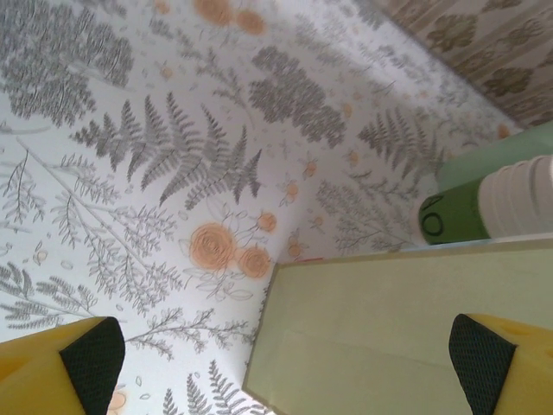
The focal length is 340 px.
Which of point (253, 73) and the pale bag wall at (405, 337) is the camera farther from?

point (253, 73)

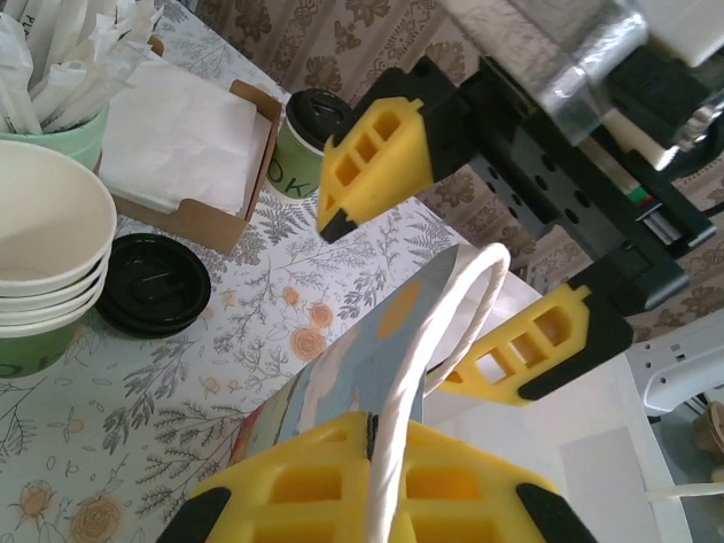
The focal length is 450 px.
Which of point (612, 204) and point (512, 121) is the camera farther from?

point (512, 121)

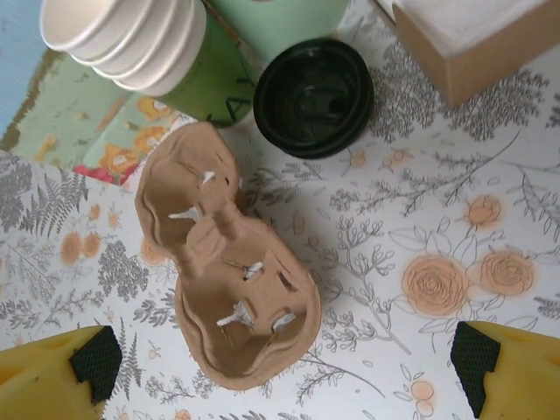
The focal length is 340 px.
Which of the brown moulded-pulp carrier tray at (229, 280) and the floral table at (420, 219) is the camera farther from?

brown moulded-pulp carrier tray

